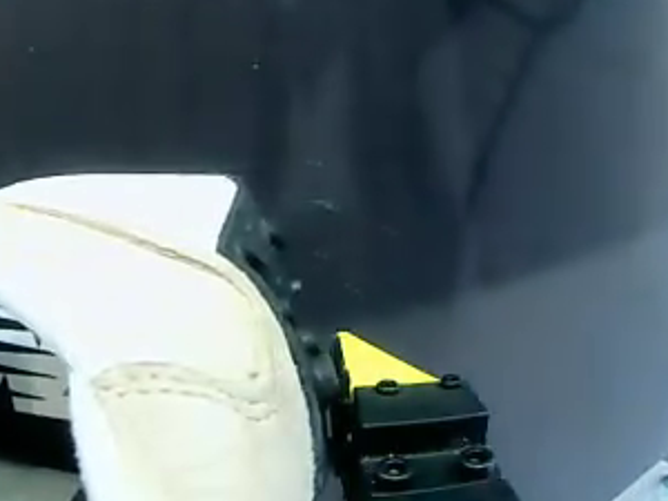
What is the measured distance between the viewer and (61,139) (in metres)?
0.179

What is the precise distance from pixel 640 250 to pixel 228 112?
13.74 inches

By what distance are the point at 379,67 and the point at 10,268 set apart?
20.9 cm

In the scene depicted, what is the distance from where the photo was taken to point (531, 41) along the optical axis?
271 mm

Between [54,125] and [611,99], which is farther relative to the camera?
[611,99]

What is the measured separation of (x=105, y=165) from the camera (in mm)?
189

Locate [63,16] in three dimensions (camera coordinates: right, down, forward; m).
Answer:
(-0.125, -0.103, 0.169)

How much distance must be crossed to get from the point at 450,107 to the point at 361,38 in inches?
2.55

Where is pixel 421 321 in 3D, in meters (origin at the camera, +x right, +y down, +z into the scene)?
(0.049, 0.041, 0.260)

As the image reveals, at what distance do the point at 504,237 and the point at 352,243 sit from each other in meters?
0.103

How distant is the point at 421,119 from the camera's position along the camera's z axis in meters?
0.244

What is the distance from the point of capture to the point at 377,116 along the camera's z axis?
23.4 cm

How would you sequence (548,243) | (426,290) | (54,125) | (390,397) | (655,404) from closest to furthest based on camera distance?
(390,397)
(54,125)
(426,290)
(548,243)
(655,404)

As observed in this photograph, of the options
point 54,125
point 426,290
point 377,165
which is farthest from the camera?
point 426,290

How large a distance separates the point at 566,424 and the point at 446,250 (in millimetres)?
206

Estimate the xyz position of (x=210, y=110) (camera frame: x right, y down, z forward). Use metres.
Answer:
(-0.057, -0.064, 0.203)

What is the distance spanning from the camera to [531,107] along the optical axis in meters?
0.275

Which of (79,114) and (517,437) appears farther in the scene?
(517,437)

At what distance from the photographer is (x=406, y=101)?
0.787 ft

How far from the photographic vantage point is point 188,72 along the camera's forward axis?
7.72 inches

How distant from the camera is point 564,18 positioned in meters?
0.282

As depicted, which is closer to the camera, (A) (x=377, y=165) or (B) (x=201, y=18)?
(B) (x=201, y=18)

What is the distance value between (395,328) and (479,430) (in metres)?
0.167
